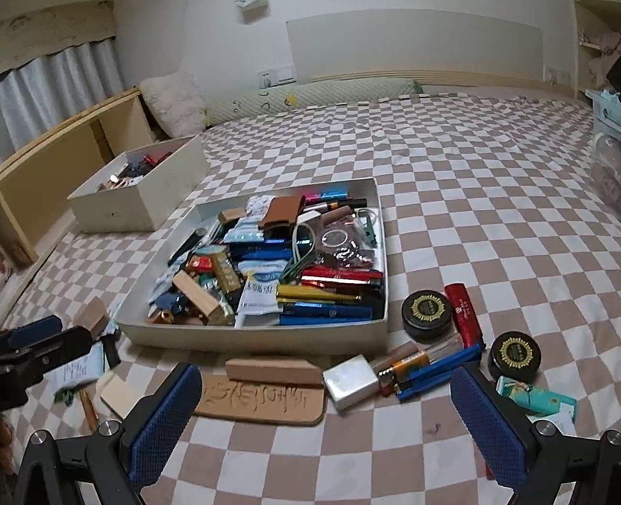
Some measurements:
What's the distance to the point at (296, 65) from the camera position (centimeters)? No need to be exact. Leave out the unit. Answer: 111
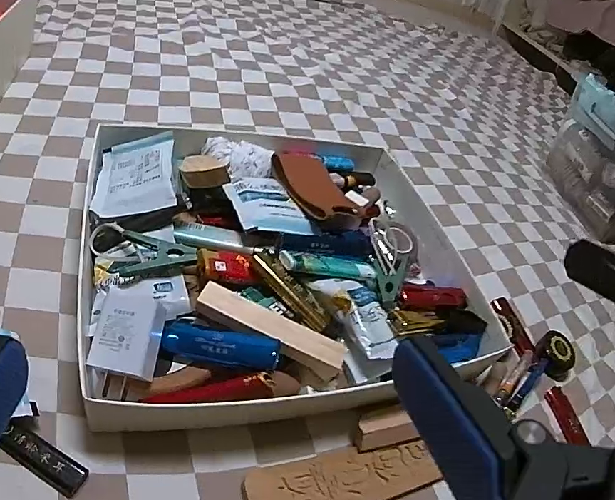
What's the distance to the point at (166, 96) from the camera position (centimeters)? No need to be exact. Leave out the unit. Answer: 51
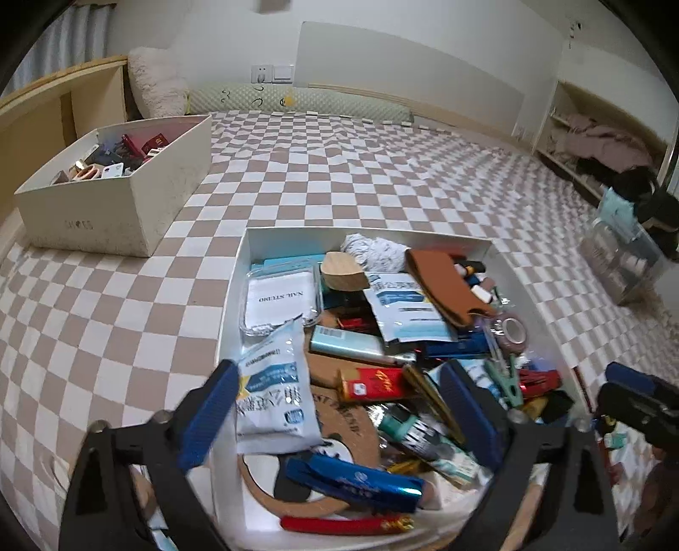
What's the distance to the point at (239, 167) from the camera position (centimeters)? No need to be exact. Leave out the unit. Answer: 43
